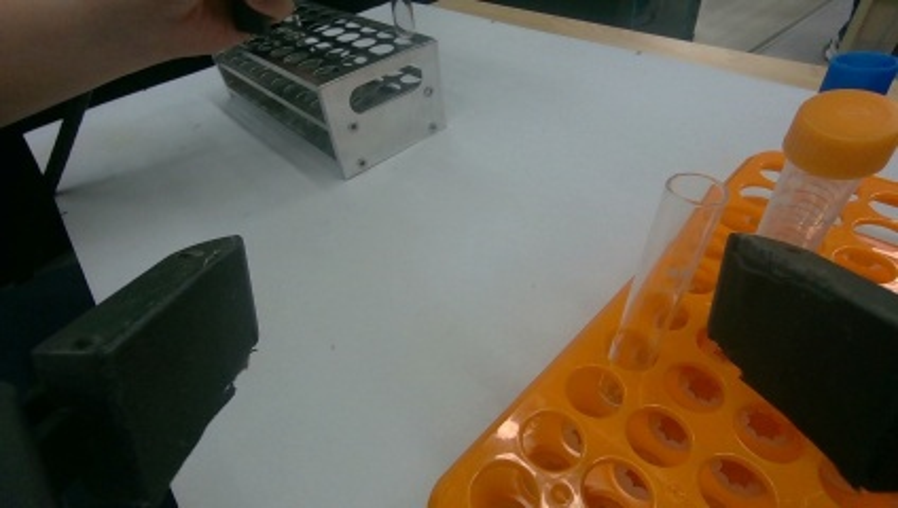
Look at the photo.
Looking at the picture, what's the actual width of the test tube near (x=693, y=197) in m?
Around 0.014 m.
